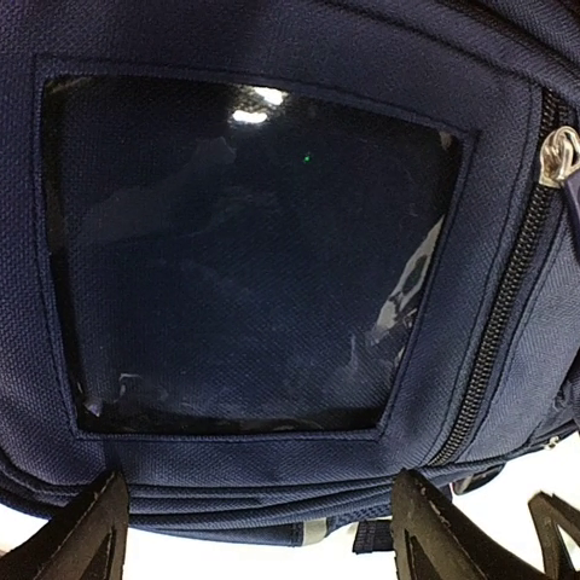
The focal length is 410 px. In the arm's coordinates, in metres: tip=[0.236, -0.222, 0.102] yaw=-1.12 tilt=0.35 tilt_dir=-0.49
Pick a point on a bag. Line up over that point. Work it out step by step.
Bag: at (257, 259)
Spot straight below the gripper: (258, 473)
Offset right in the picture ≈ -0.001 m
Offset up in the picture ≈ 0.058 m
Picture right, in the arm's axes = (cos(yaw), sin(yaw)) = (cos(-1.12), sin(-1.12)) = (0.436, -0.900)
Picture up, in the arm's axes = (-sin(yaw), cos(yaw)) = (0.900, 0.436)
Move = offset right · picture right + offset up · picture up = -0.001 · (0.436, -0.900) + 0.058 · (0.900, 0.436) = (0.052, 0.026) m
Goal = tip + move = (0.236, -0.222) + (0.052, 0.026) = (0.288, -0.196) m
Length of the move = √(0.052² + 0.026²) = 0.058 m
Lined up before the move (within 0.02 m)? 0.058 ≥ 0.02, so no
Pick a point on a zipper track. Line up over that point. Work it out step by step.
Zipper track: at (554, 109)
Spot straight below the gripper: (258, 473)
Offset right in the picture ≈ 0.065 m
Offset up in the picture ≈ 0.094 m
Picture right, in the arm's axes = (cos(yaw), sin(yaw)) = (cos(-1.12), sin(-1.12)) = (0.436, -0.900)
Picture up, in the arm's axes = (-sin(yaw), cos(yaw)) = (0.900, 0.436)
Move = offset right · picture right + offset up · picture up = 0.065 · (0.436, -0.900) + 0.094 · (0.900, 0.436) = (0.113, -0.018) m
Goal = tip + move = (0.236, -0.222) + (0.113, -0.018) = (0.349, -0.240) m
Length of the move = √(0.113² + (-0.018)²) = 0.114 m
Lined up before the move (within 0.02 m)? 0.114 ≥ 0.02, so no
